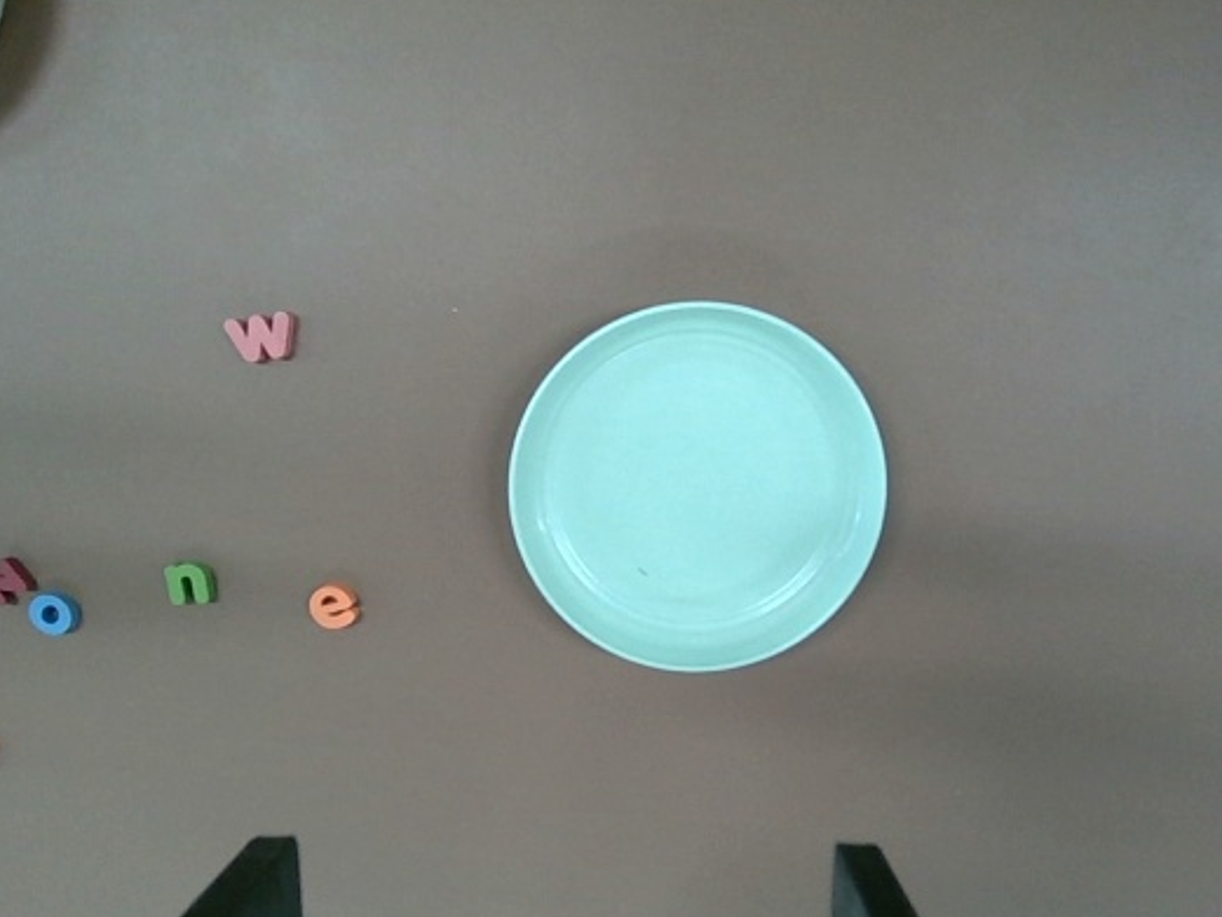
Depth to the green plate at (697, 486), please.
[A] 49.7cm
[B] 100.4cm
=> A
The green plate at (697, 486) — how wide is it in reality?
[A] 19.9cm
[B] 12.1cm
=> A
